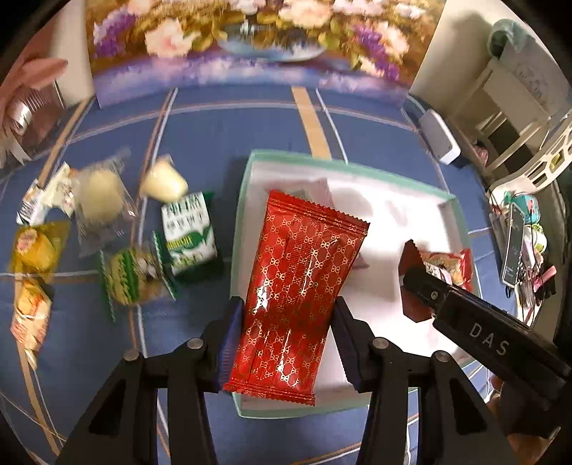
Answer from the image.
1. To centre the green biscuit packet seen at column 189, row 234 in the next shot, should the wrist yaw right or left?
left
2. Would pulling the green biscuit packet seen at column 189, row 234 to the right bring it closer to the centre of the photo?
yes
